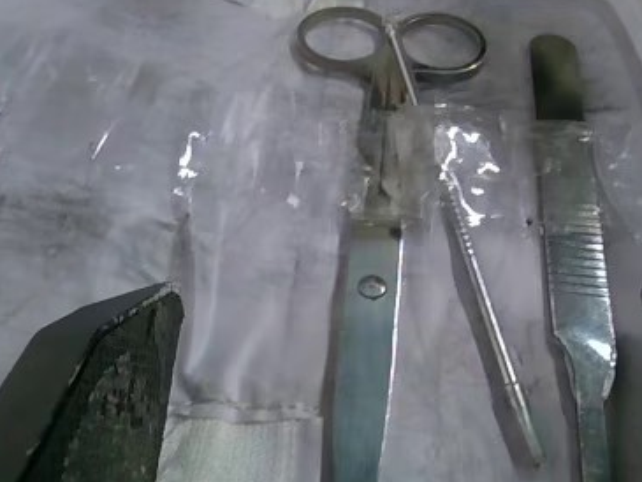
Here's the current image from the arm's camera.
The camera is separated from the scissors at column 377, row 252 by 4.5 in.
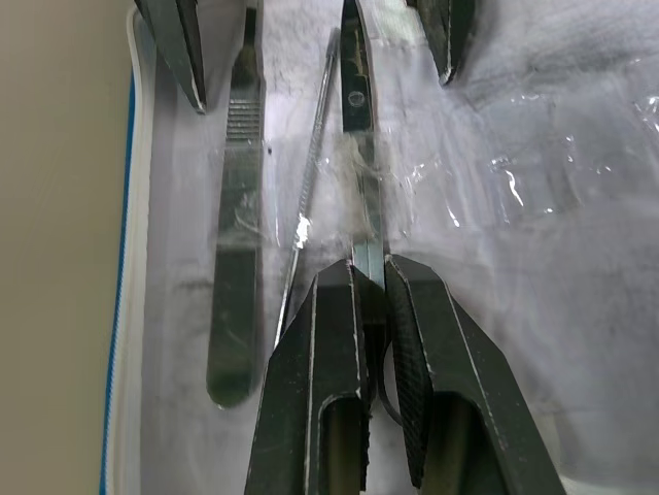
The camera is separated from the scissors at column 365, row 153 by 4.5 in.
